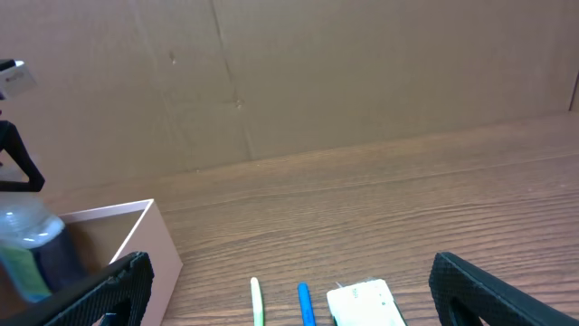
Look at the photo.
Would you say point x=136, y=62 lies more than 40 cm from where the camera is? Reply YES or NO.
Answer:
YES
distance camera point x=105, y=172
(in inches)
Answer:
Around 25.9 in
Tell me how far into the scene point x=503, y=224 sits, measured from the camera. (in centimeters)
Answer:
Around 35.0 cm
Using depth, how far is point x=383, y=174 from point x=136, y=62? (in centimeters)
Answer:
Around 50.3 cm
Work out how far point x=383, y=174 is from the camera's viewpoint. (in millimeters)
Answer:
Around 503 mm
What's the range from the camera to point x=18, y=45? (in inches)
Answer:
Around 21.3 in
